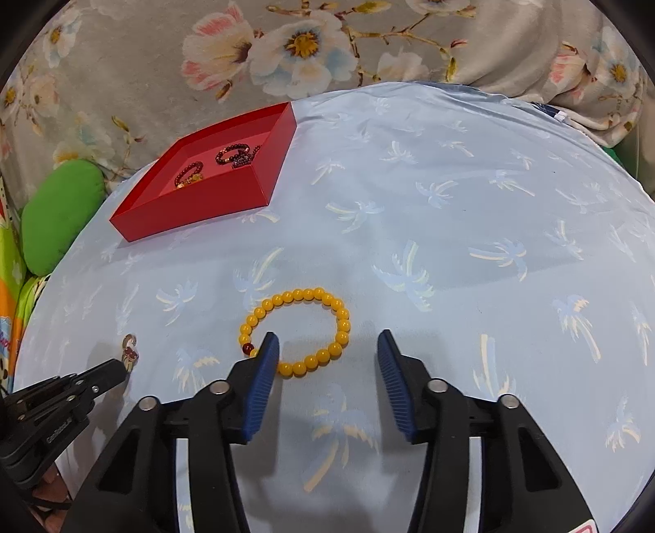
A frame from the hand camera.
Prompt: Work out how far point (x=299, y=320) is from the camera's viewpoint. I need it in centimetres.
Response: 15.5 cm

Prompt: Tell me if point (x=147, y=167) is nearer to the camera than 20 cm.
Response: no

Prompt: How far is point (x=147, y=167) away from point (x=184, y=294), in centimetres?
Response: 49.2 cm

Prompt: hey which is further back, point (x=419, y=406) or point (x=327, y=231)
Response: point (x=327, y=231)

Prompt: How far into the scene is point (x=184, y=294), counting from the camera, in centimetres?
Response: 19.0 cm

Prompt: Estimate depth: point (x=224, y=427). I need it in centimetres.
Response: 6.2 cm

